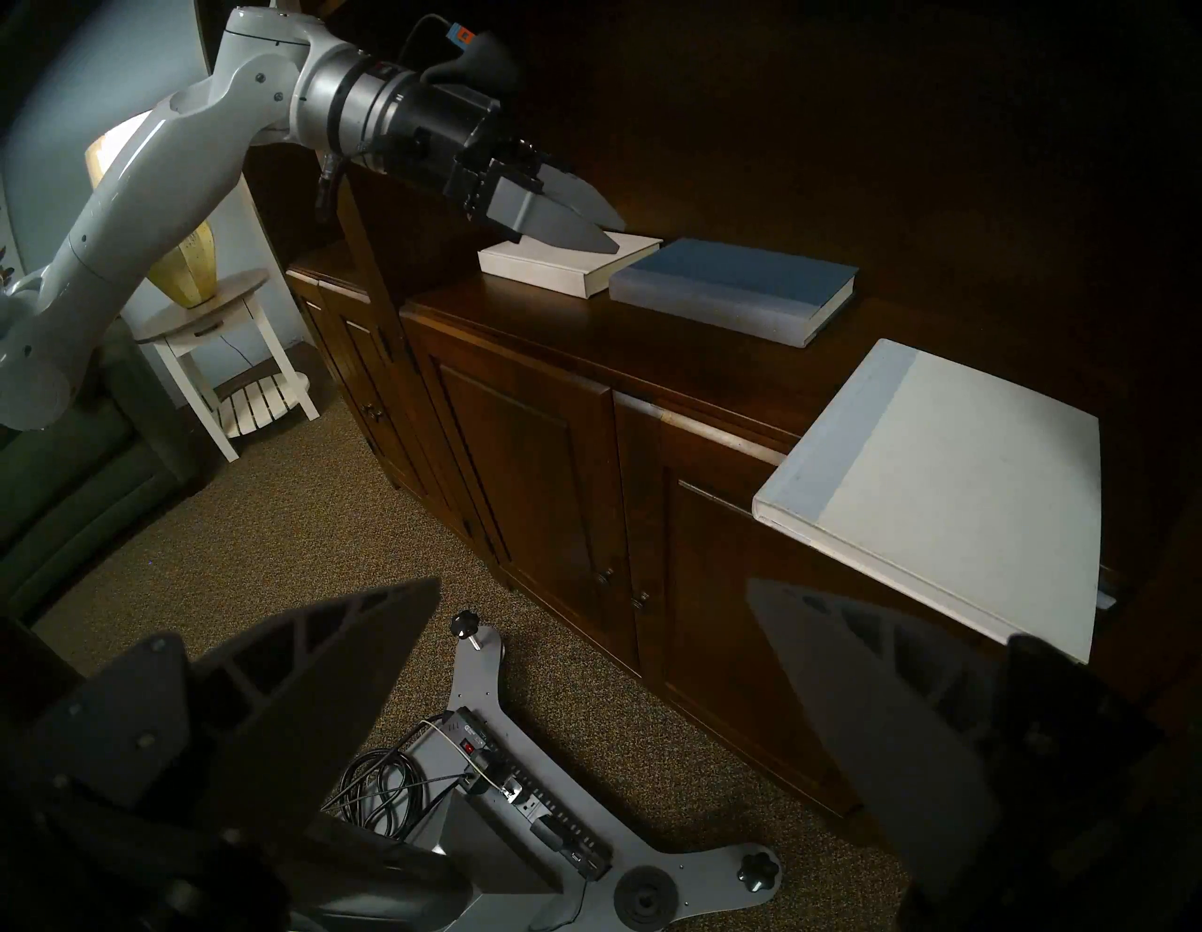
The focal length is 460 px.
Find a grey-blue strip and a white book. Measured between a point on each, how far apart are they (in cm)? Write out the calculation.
Grey-blue strip: pixel (803, 486), depth ≈ 27.1 cm
White book: pixel (941, 477), depth ≈ 26.0 cm
Gap across the image ≈ 8.8 cm
Depth gap = 27.1 - 26.0 = 1.1 cm
Total distance = √(gap across the image² + depth gap²) = √(8.8² + 1.1²) = 8.9 cm
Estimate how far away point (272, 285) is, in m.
2.198
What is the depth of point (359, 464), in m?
1.642
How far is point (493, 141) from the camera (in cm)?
26.7
